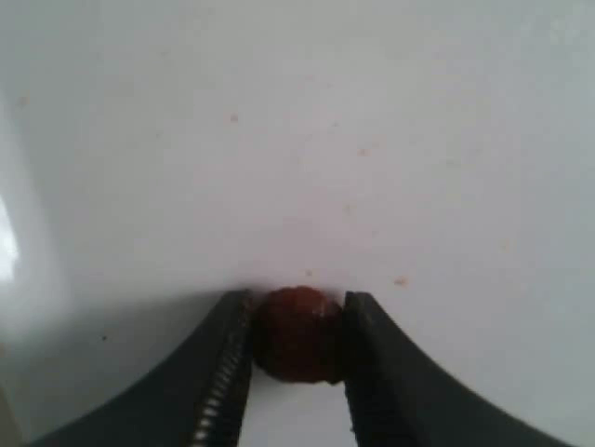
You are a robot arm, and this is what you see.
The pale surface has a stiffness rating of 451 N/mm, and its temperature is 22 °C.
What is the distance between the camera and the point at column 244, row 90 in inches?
4.3 inches from the camera.
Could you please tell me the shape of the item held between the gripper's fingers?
Roughly round
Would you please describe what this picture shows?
A blurry close-up shows two dark gripper fingers around a small, dark reddish item above a pale surface dotted with small reddish-brown specks.
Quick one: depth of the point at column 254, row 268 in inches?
It's roughly 4.7 inches from the lens.
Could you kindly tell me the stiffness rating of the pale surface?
451 N/mm
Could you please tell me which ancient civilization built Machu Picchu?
The Inca
